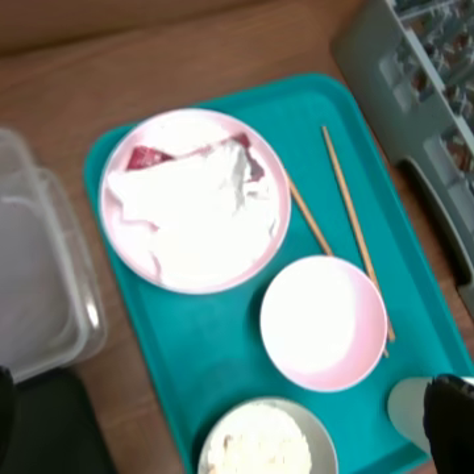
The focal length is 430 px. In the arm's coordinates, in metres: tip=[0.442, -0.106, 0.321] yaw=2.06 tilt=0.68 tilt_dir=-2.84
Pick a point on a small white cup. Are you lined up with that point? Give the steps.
Small white cup: at (407, 395)
Where the gripper would land, going straight down: (169, 343)
Gap right in the picture: about 0.223 m
Gap up in the picture: about -0.046 m
Picture right, in the arm's axes = (cos(yaw), sin(yaw)) = (cos(2.06), sin(2.06)) = (-0.470, 0.883)
Picture up, in the arm's axes = (-sin(yaw), cos(yaw)) = (-0.883, -0.470)
Move = gap right * picture right + gap up * picture up = 0.223 * (-0.470, 0.883) + (-0.046) * (-0.883, -0.470) = (-0.064, 0.219) m
Target = tip + move = (0.442, -0.106) + (-0.064, 0.219) = (0.378, 0.113) m
Length of the move = sqrt((-0.064)^2 + 0.219^2) = 0.228 m
Lined up (within 0.02 m)? 0.228 >= 0.02, so no
